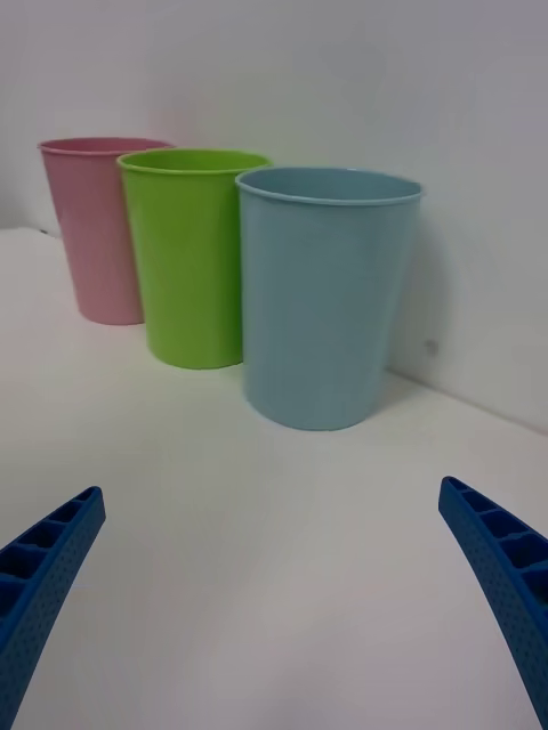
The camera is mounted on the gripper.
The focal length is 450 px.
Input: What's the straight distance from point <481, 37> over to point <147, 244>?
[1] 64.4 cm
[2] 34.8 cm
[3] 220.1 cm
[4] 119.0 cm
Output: [2]
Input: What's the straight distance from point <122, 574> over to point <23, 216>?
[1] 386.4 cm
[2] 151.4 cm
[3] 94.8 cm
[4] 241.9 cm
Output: [3]
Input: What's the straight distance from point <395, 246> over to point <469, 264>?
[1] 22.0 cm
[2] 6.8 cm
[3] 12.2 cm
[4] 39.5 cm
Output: [3]
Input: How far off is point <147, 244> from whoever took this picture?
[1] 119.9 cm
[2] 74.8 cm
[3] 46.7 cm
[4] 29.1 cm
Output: [3]
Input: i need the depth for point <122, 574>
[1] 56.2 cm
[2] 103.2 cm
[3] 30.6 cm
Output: [3]
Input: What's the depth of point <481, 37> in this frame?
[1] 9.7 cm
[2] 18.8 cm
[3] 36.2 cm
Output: [3]
